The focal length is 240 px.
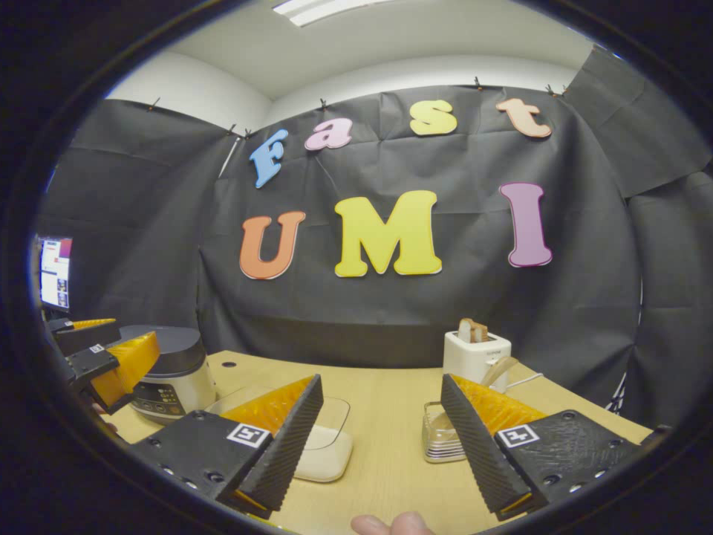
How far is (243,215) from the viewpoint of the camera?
1101mm

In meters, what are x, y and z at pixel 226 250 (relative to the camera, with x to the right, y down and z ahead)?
(-0.636, -0.107, 1.072)

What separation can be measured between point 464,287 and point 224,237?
110.3 cm

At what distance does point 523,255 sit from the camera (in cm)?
64.1

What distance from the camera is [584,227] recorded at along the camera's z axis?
0.563 meters

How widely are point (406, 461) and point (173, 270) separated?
1.265 meters

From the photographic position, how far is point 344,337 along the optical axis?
0.795 meters

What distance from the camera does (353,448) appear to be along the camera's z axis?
0.309 meters

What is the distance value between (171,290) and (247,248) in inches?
18.98

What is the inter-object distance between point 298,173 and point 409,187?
1.744 ft

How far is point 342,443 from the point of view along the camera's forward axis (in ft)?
0.982

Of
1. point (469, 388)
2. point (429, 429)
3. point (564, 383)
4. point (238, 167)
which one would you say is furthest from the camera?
point (238, 167)

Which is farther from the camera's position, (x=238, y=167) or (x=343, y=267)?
(x=238, y=167)

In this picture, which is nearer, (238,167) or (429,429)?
(429,429)

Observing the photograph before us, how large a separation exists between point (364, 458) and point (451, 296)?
0.574m

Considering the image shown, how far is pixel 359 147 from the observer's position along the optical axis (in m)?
0.925

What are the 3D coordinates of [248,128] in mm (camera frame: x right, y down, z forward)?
(-787, -1133, 1341)

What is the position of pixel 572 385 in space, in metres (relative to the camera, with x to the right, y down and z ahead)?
(0.751, 0.450, 0.499)

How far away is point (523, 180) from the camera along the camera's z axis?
0.665m

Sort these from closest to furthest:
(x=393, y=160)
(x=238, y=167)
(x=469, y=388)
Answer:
(x=469, y=388), (x=393, y=160), (x=238, y=167)

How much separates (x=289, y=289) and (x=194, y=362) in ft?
1.923

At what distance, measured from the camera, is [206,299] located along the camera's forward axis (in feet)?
3.467

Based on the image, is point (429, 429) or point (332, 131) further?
point (332, 131)
